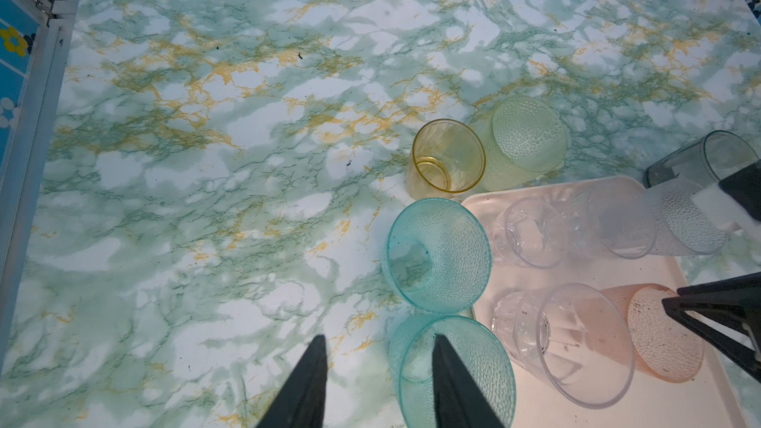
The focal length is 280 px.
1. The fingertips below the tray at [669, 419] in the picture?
No
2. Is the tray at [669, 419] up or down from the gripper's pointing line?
Down
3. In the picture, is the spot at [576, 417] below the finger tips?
Yes
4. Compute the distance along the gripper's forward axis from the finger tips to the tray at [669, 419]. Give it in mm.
99 millimetres
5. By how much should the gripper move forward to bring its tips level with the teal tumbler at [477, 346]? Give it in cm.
6.6 centimetres
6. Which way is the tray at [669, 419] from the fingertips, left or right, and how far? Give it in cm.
Right by 30.8 centimetres
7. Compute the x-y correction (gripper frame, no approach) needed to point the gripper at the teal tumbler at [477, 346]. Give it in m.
Right by 0.069 metres / down by 0.091 metres
